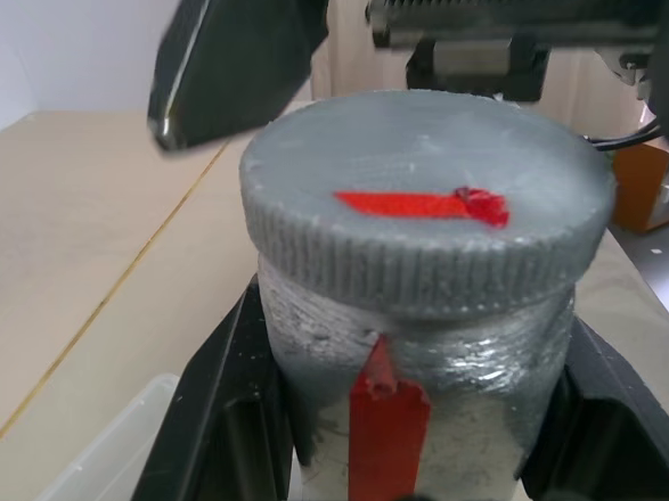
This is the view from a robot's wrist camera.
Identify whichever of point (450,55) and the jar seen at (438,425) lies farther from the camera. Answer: point (450,55)
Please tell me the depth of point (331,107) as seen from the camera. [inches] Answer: 3 inches
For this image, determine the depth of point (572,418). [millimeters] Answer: 61 millimeters
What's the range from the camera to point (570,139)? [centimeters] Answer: 6 centimeters
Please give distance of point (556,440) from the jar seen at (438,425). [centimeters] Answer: 2 centimeters
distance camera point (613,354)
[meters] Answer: 0.07 meters
